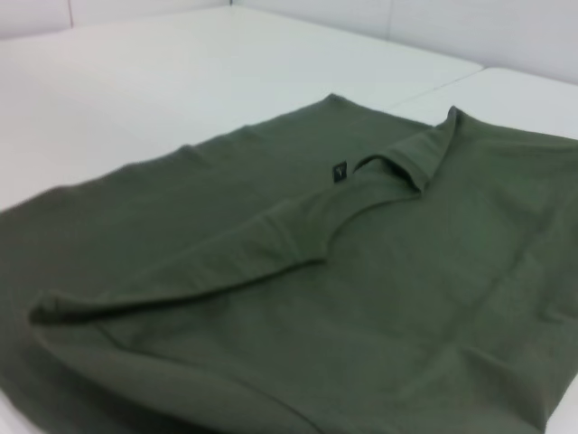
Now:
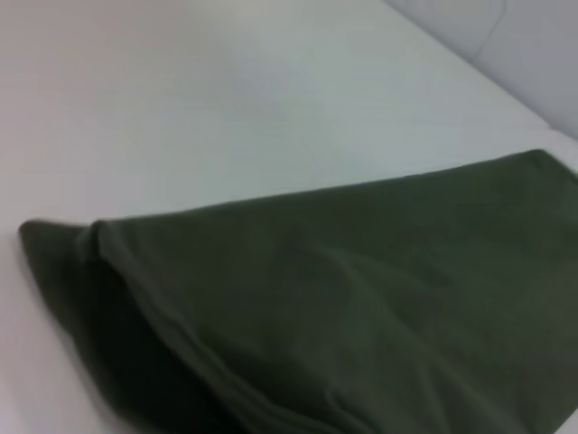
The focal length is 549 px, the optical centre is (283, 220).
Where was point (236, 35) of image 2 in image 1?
[155, 116]
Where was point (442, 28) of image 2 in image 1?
[346, 19]
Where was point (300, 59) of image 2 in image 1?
[223, 111]
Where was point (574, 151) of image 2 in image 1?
[512, 81]
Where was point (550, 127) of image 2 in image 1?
[481, 68]
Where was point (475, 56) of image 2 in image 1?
[386, 32]
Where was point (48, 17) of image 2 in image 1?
out of view
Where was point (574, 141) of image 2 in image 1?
[509, 71]
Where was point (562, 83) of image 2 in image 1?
[474, 24]
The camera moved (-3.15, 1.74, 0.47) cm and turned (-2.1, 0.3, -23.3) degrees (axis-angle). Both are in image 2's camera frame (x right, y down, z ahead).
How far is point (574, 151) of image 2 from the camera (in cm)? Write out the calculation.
Match in image 1: (512, 81)
Lens distortion: small
With the camera's turn undone = (512, 81) rotated by (2.1, -0.3, 23.3) degrees = (551, 163)
Parallax in x = 551 - 574 = -23 px
Pixels from centre = 551 - 283 = 268 px
Depth = (focal length * move right - pixels from centre * move ahead) / parallax = (549 * (-3.15) - 268 * 0.47) / (-23) = (-1729.35 - 125.96) / (-23) = -1855.31 / (-23) = 80.7 cm
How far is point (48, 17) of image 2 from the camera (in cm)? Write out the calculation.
Match in image 1: out of view, so can't triangulate
Estimated depth: about 45.9 cm
